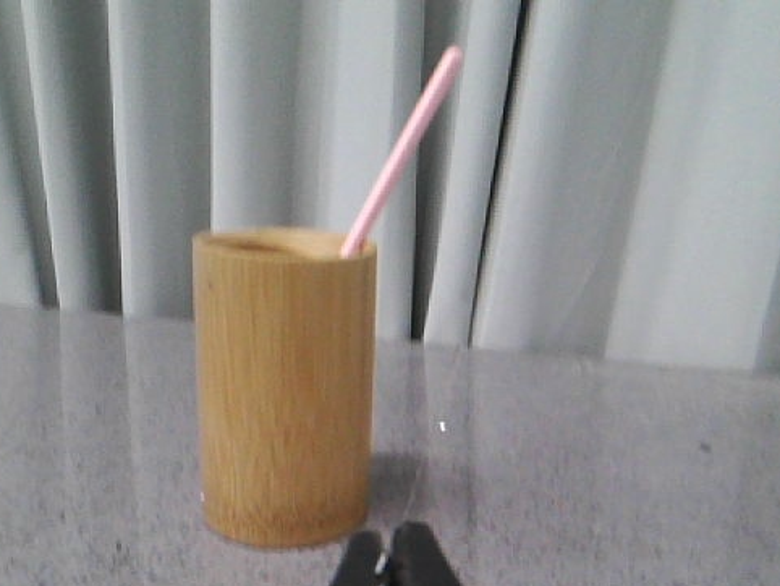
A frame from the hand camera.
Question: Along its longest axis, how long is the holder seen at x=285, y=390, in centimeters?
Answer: 15.0

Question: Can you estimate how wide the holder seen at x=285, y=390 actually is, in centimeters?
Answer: 7.5

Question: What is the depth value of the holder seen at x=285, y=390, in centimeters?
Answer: 32.7

